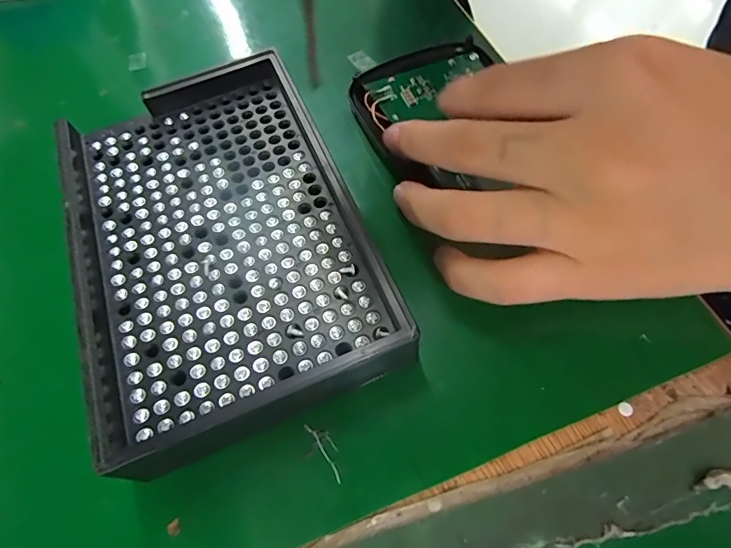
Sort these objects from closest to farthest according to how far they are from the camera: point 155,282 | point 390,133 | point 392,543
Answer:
1. point 392,543
2. point 155,282
3. point 390,133

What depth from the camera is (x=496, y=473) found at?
0.419 ft

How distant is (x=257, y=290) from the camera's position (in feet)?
0.474

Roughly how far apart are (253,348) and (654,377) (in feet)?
0.398

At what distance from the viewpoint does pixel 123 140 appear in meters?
0.182

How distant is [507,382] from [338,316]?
56 millimetres

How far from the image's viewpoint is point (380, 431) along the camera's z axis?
0.135 m

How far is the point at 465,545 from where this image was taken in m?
0.117

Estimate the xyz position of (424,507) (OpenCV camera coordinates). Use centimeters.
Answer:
(1.6, 6.5, 12.4)

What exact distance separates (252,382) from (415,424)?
1.96 inches

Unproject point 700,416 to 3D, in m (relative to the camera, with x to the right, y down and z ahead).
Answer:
(0.097, 0.041, 0.127)

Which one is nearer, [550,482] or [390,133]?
[550,482]

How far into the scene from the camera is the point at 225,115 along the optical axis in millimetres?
183

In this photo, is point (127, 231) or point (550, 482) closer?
point (550, 482)

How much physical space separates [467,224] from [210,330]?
0.085 meters

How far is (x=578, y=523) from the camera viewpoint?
4.61 inches

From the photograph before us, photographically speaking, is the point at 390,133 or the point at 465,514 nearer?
the point at 465,514

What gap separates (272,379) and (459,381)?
5.6cm

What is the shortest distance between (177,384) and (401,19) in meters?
0.217

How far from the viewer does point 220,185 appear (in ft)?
0.547

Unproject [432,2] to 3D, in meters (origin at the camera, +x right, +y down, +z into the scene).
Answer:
(0.036, -0.146, 0.242)

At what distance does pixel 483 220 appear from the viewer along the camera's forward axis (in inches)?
5.15

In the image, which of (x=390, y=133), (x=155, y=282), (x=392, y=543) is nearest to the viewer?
(x=392, y=543)
